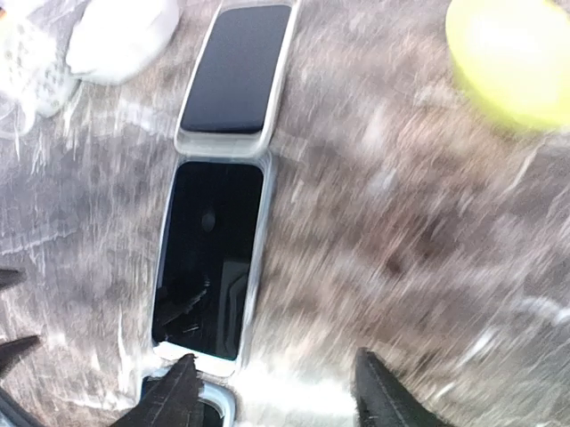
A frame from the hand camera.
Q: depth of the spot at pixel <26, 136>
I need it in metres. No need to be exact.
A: about 0.31 metres
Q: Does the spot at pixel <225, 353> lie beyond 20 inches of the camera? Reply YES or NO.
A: NO
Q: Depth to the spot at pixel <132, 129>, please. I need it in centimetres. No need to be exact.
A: about 25 centimetres
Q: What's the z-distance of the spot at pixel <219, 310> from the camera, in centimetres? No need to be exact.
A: about 19 centimetres
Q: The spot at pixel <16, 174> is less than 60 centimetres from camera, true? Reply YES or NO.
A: YES
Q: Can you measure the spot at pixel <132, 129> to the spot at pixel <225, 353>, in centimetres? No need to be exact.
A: about 21 centimetres
